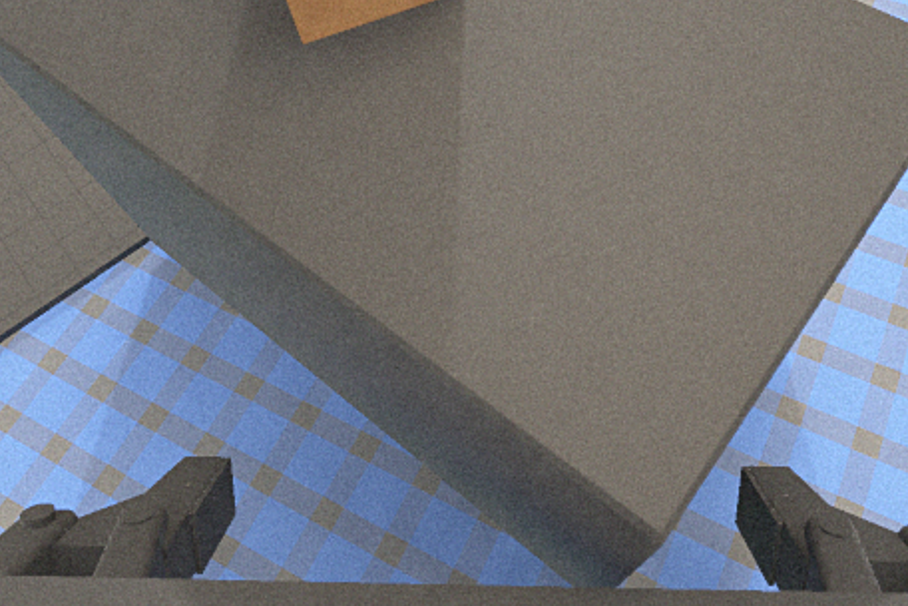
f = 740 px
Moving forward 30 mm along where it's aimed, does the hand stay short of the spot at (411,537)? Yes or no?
No
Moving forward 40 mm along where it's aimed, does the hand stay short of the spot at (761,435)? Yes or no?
No
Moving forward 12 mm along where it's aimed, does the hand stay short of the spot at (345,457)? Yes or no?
Yes
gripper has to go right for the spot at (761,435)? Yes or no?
Yes
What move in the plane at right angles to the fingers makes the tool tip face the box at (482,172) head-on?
Left: 0 mm, up: 61 mm
